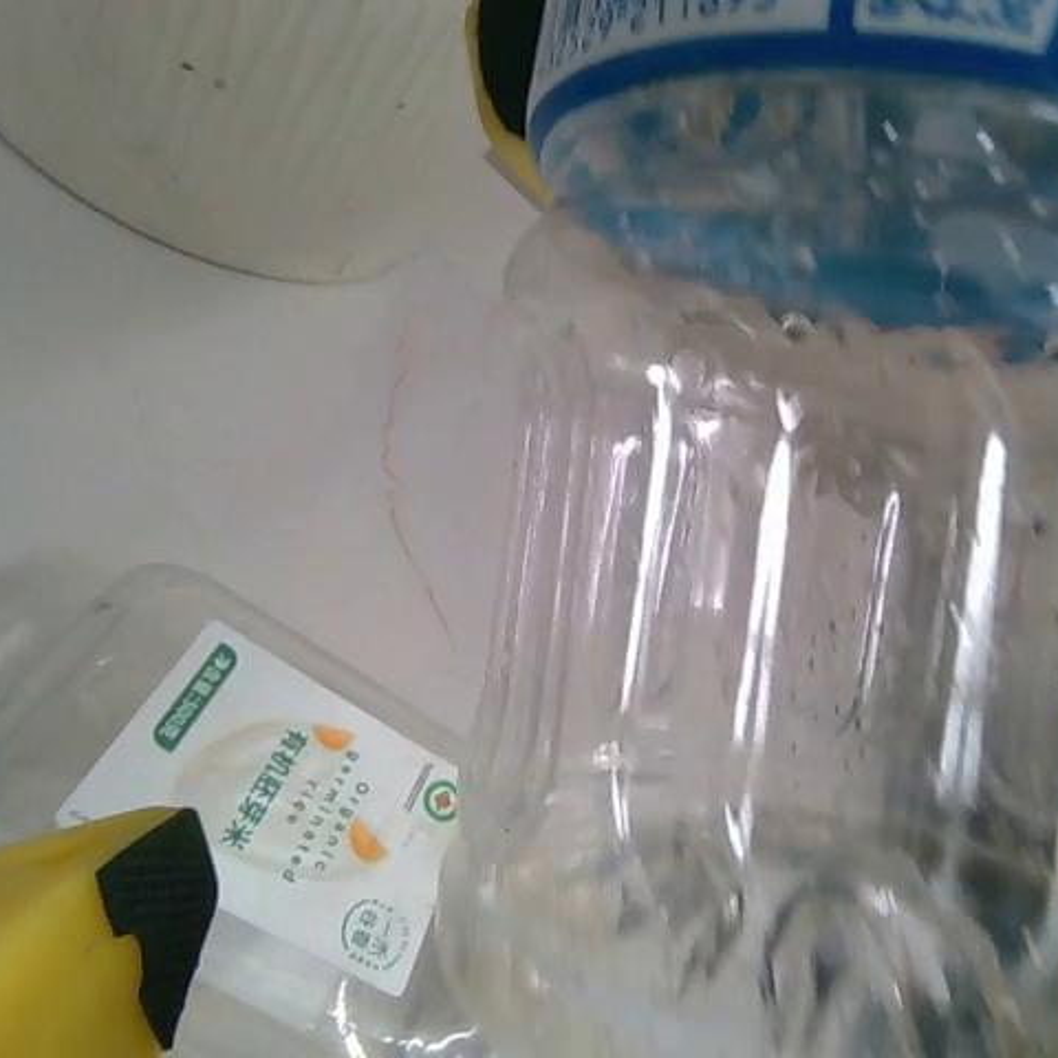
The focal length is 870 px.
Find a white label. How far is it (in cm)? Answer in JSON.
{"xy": [327, 814], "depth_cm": 21.4}
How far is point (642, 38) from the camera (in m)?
0.087
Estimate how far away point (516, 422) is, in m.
0.429
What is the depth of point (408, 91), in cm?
31.7
